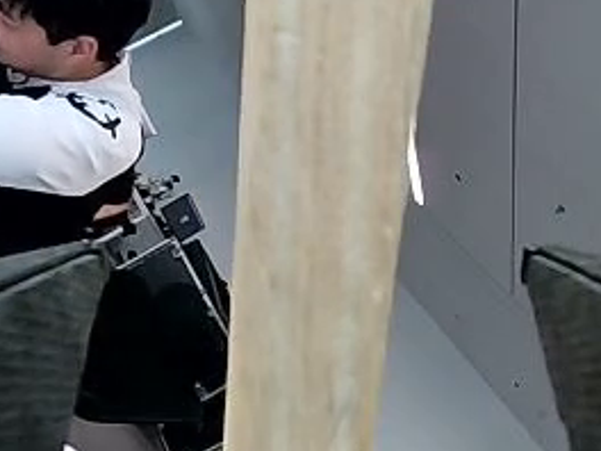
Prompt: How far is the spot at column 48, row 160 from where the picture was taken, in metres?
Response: Its depth is about 0.965 m.

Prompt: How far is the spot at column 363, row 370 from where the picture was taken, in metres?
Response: Its depth is about 0.091 m.

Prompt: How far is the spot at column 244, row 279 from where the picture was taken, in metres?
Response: Its depth is about 0.087 m.

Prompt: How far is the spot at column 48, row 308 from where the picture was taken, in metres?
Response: Its depth is about 0.081 m.

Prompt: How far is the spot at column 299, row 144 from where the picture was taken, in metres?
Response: Its depth is about 0.082 m.

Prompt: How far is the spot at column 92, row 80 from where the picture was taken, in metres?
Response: Its depth is about 1.070 m.

